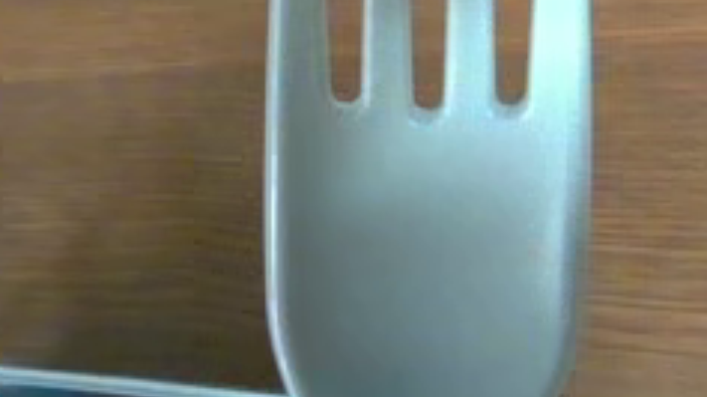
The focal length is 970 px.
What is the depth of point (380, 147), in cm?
9.4
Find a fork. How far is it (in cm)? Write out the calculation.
Position in the image: (428, 198)
Edge pixels: (272, 332), (574, 332)
Size in pixels = 574 - 272 = 302 px
Real size ≈ 2.8 cm
Distance = focal length * real size / size in pixels = 970 * 2.8 / 302 = 9.0 cm
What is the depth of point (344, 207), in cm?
9.2
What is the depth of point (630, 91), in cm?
33.1
